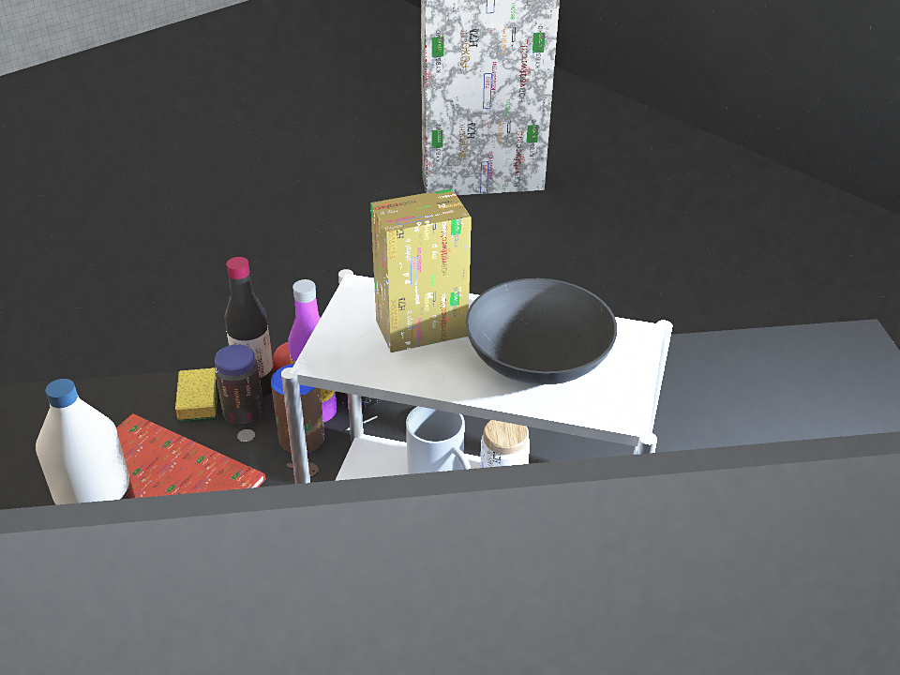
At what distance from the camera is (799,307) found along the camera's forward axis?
290.5 centimetres

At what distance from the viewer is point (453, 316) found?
1160 millimetres

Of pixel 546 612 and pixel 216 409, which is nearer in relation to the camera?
pixel 546 612

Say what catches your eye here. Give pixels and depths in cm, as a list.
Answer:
- bottle (248, 320): 144.7 cm
- bowl (541, 330): 118.9 cm

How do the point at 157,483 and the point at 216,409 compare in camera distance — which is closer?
the point at 157,483

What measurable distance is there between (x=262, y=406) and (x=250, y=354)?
97 mm

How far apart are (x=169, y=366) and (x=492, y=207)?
118.5cm

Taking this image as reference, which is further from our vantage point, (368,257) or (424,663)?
(368,257)

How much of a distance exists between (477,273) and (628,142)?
3.227 ft

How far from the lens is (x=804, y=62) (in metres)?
3.297

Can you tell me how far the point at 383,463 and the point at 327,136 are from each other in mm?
2436

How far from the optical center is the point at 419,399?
3.642 ft

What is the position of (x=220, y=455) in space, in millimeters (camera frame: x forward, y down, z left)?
(1429, 166, 323)

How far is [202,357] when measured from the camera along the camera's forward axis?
2.708m

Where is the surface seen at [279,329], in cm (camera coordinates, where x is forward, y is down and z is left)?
(280.3, -2.2, 47.1)

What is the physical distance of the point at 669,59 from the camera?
3688 mm

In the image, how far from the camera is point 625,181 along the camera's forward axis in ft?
11.258

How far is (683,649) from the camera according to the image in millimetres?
806
